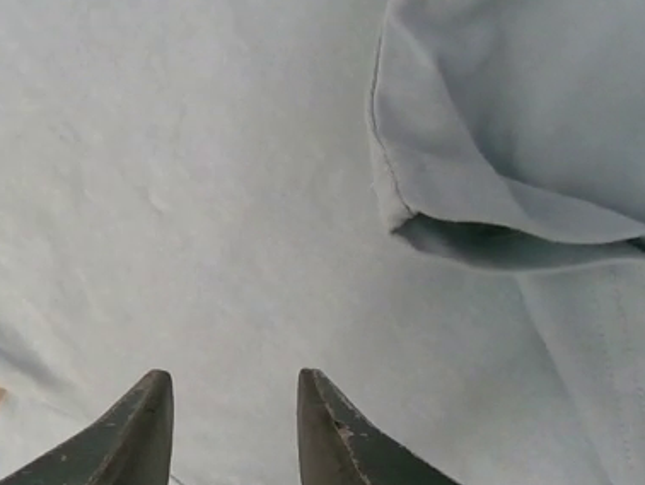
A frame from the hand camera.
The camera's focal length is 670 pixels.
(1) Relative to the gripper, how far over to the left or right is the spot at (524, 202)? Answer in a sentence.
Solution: In the left-right direction, the spot at (524, 202) is displaced from the claw by 82mm to the right.
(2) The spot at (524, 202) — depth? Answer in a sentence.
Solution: Along the camera's viewing axis, the spot at (524, 202) is 189mm out.
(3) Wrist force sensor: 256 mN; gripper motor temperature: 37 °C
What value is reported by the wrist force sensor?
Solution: 256 mN
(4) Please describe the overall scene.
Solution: The view looks down on a pale, slightly wrinkled surface. A grey piece of cloth with a stitched edge and an open fold lies at the right, and the dark tips of a gripper extend into view from below.
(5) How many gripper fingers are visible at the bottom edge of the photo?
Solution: Two gripper fingers
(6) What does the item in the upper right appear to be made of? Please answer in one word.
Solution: Fabric
